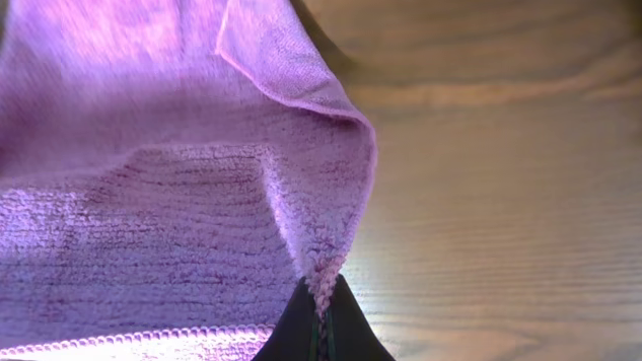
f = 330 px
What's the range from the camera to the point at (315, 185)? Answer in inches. 7.5
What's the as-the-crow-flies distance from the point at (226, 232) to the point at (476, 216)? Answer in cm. 17.5
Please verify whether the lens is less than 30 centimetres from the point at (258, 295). Yep.
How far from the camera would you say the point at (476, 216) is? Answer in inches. 9.4
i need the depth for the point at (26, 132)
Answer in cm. 25.1
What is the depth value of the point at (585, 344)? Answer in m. 0.245
